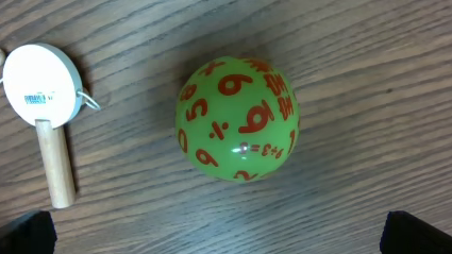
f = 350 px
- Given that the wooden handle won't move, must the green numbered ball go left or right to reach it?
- Left
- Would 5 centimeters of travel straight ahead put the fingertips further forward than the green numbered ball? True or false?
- False
